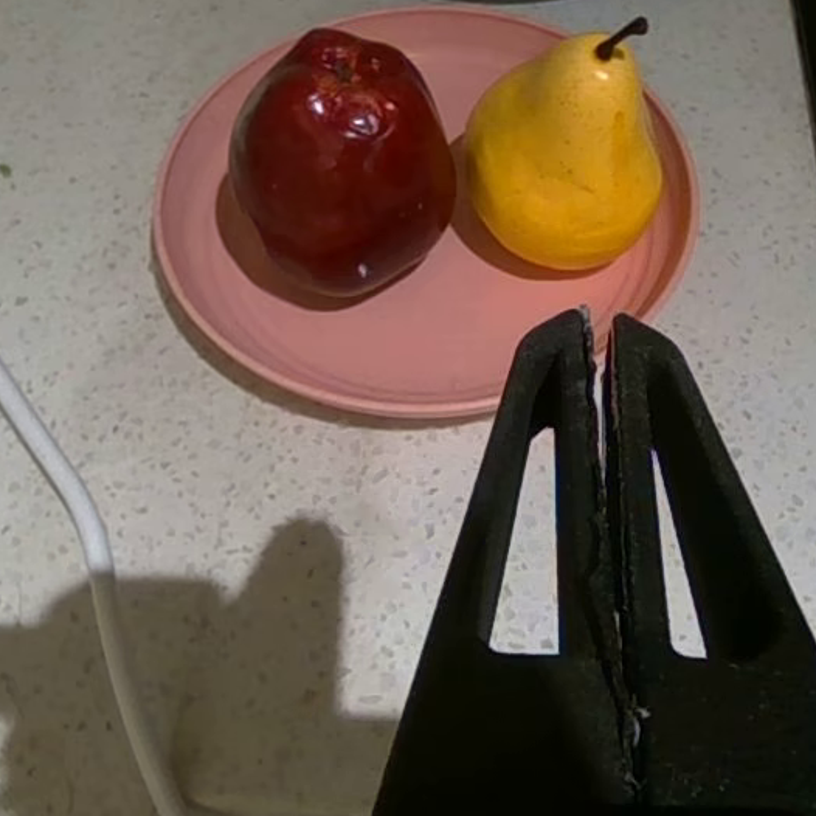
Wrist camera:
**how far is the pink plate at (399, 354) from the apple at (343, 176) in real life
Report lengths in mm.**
70 millimetres.

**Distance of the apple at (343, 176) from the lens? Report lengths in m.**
0.316 metres.

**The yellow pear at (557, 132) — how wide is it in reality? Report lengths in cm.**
6.3 centimetres.

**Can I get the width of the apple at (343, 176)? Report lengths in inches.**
2.8 inches.

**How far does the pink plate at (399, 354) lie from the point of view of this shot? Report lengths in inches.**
14.1 inches.

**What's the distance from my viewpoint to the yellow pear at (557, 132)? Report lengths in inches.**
12.9 inches.

